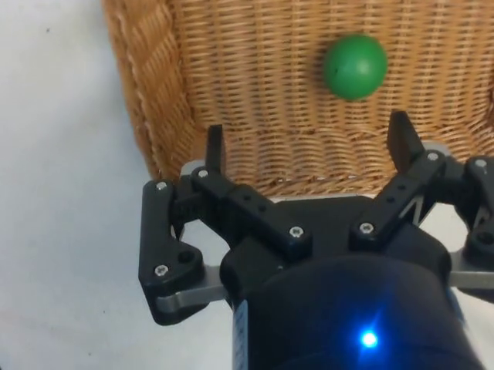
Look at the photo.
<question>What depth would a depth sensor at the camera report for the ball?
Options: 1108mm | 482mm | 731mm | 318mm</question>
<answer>318mm</answer>
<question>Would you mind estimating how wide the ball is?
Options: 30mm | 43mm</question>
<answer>43mm</answer>
